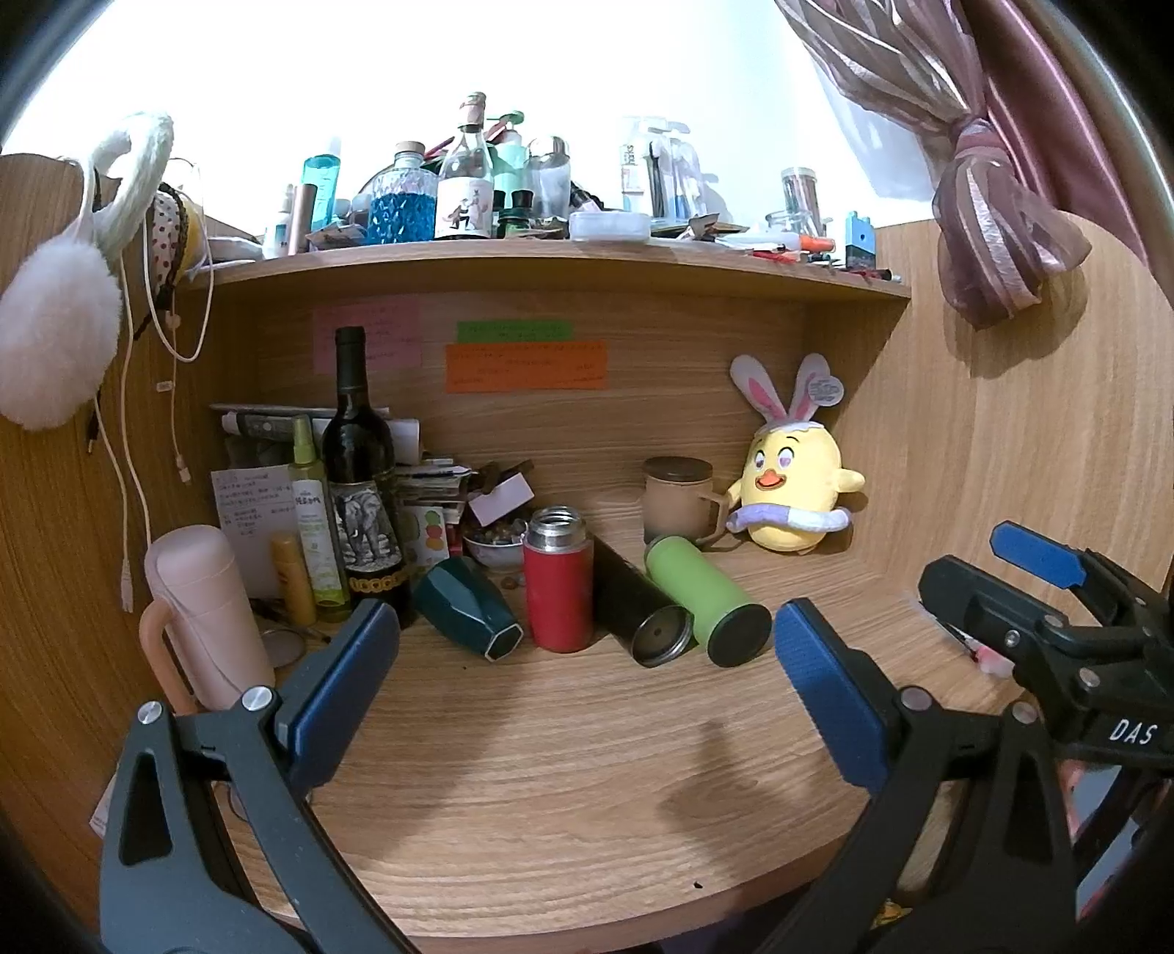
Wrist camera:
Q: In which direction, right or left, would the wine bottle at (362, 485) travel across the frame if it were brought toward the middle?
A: right
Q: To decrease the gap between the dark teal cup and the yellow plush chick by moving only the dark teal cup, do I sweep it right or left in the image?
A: right
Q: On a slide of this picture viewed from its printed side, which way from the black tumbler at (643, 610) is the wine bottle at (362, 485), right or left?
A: left
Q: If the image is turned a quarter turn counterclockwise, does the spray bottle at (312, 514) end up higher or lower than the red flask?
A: lower
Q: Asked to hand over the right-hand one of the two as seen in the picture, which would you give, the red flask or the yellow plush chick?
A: the yellow plush chick
